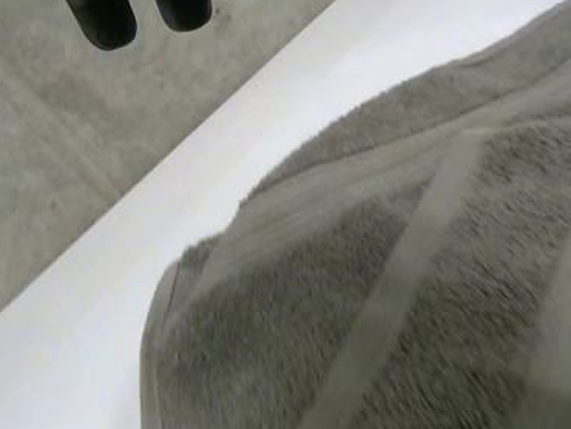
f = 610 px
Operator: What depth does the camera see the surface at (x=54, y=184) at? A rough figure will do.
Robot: 0.59 m
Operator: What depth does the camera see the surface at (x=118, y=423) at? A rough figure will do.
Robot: 0.30 m
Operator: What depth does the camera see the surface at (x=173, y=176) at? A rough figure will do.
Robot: 0.57 m
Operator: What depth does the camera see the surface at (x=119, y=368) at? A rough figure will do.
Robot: 0.34 m
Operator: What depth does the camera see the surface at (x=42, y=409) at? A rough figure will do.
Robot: 0.36 m
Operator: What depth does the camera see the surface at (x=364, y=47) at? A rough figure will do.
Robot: 0.57 m
